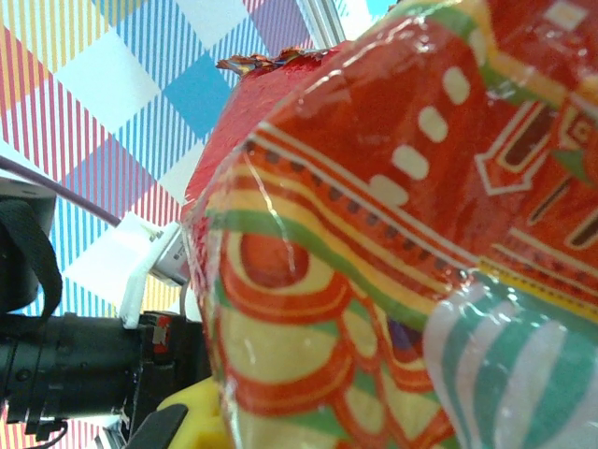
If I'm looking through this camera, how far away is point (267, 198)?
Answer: 63 mm
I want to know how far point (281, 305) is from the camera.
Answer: 59 mm
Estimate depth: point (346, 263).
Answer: 66 mm
